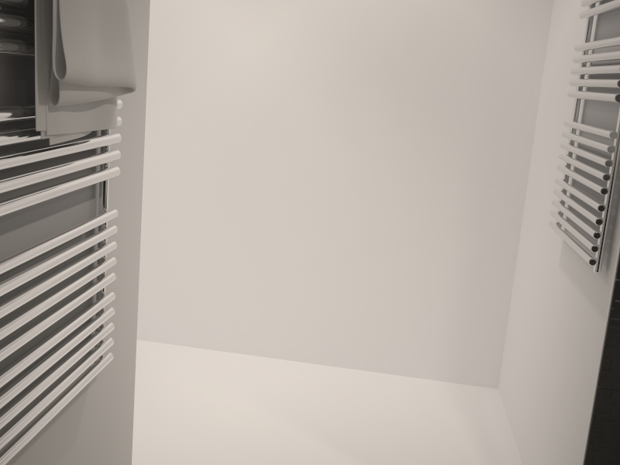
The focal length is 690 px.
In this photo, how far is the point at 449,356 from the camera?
3043 millimetres

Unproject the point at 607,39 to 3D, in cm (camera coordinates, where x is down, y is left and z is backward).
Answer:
(-50, -77, -177)

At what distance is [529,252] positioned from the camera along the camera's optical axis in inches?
105

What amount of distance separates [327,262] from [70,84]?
2.04m

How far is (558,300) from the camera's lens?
220cm

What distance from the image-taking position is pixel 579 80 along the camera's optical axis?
200 centimetres

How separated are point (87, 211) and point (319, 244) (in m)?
1.70

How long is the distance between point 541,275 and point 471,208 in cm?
52

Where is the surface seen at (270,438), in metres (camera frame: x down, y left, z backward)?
(0.73, 0.14, -2.48)

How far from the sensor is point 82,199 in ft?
4.44

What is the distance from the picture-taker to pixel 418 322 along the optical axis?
3.03 m

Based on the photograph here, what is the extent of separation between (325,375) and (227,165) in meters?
1.01

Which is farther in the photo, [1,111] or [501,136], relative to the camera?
[501,136]

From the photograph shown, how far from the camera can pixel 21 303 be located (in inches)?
42.5

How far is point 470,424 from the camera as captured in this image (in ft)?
8.92

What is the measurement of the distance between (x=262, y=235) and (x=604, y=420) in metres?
1.64

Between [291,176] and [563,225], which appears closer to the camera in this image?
[563,225]

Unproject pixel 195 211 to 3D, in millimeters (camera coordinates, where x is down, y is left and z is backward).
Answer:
(-92, 509, -3044)

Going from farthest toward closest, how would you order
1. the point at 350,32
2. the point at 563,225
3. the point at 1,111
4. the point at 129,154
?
the point at 350,32 > the point at 563,225 > the point at 129,154 > the point at 1,111

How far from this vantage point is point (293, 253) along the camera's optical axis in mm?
3029

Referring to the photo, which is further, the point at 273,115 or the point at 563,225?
the point at 273,115

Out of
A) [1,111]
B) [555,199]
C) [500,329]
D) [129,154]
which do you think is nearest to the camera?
[1,111]

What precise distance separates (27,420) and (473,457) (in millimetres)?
1759
